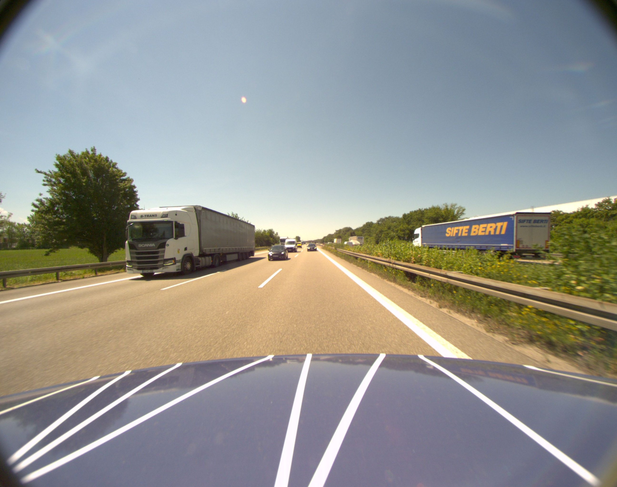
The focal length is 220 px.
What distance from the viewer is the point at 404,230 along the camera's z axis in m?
69.5

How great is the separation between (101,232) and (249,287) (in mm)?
18280

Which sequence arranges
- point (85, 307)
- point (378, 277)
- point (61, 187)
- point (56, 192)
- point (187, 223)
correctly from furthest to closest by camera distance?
point (56, 192) → point (61, 187) → point (187, 223) → point (378, 277) → point (85, 307)

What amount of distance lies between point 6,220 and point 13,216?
0.39 m

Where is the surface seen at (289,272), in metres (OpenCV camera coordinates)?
(-1.14, 1.54, 12.42)

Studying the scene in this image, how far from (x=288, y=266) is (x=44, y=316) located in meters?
11.7

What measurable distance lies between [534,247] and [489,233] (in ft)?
13.2

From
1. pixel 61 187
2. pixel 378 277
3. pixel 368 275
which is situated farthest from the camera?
pixel 61 187

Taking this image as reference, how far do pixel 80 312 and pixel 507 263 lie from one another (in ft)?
36.1

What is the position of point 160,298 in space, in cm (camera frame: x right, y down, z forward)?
(-491, 171, 711)

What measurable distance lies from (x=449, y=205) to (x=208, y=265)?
69338 millimetres

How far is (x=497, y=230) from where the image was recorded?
1798 centimetres

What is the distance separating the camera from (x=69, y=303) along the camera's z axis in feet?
22.5

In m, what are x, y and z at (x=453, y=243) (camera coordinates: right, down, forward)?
(15.56, -0.24, 23.53)

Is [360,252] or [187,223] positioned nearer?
[187,223]

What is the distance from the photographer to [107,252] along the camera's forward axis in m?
19.5

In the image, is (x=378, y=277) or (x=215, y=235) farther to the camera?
(x=215, y=235)

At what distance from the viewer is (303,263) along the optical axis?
17765mm

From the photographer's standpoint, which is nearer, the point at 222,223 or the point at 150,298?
the point at 150,298

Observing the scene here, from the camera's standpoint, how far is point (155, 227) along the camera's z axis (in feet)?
41.7

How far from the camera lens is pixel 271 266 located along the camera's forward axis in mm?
15780

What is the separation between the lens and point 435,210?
65621 millimetres

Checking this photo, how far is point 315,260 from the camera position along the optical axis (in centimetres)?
1981
